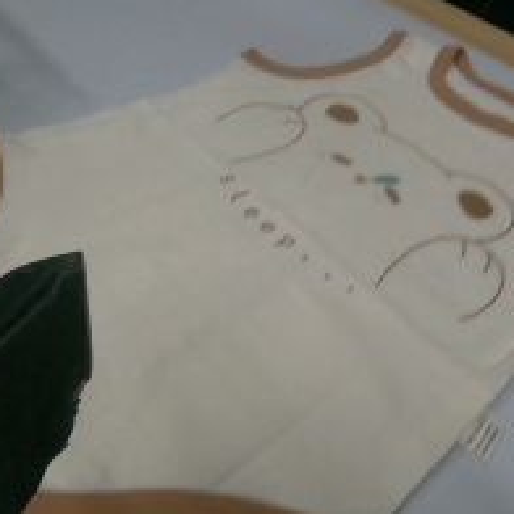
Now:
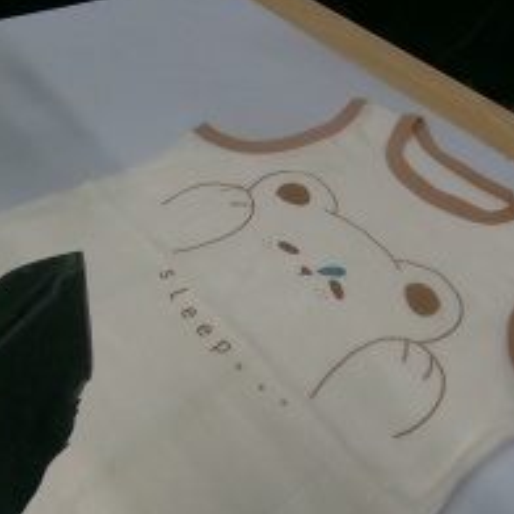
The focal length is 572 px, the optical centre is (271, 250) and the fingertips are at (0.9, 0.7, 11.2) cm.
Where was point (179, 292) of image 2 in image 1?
[240, 195]
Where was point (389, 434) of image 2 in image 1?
[455, 317]
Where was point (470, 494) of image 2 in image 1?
out of view
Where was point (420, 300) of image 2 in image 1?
[474, 205]
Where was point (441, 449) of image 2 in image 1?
[508, 328]
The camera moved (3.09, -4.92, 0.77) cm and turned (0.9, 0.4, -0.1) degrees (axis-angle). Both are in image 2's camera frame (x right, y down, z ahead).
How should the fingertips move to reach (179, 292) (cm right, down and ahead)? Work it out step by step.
In image 1: (240, 195)
Lens distortion: small
With the camera's turn undone = (240, 195) rotated by (-0.9, -0.4, 0.1) degrees = (236, 204)
Parallax in y = 204 − 292 = -88 px
Pixels from centre = 204 − 250 = -46 px
Depth = (focal length × move down − pixels from centre × move ahead) / parallax = (572 × (-4.92) − (-46) × 0.77) / (-88) = (-2814.24 − (-35.42)) / (-88) = -2778.82 / (-88) = 31.6 cm
Right of the camera = (x − centre x) × depth / focal length = (179 − 271) × 31.6 / 572 = -5.1 cm
Down from the camera = (y − centre y) × depth / focal length = (292 − 250) × 31.6 / 572 = 2.3 cm
From the fingertips = (right, down, depth) − fingertips = (-5.1, 2.3, 31.6) − (0.9, 0.7, 11.2) = (-6.0, 1.6, 20.4) cm
Between the fingers? no
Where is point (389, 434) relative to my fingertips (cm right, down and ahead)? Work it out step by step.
In image 1: (455, 317)
Lens distortion: small
With the camera's turn undone = (455, 317) rotated by (-0.9, -0.4, 0.1) degrees = (451, 326)
Parallax in y = 326 − 434 = -108 px
Pixels from centre = 326 − 250 = 76 px
Depth = (focal length × move down − pixels from centre × move ahead) / parallax = (572 × (-4.92) − 76 × 0.77) / (-108) = (-2814.24 − 58.52) / (-108) = -2872.76 / (-108) = 26.6 cm
Right of the camera = (x − centre x) × depth / focal length = (389 − 271) × 26.6 / 572 = 5.5 cm
Down from the camera = (y − centre y) × depth / focal length = (434 − 250) × 26.6 / 572 = 8.6 cm
From the fingertips = (right, down, depth) − fingertips = (5.5, 8.6, 26.6) − (0.9, 0.7, 11.2) = (4.6, 7.9, 15.4) cm
Between the fingers? no
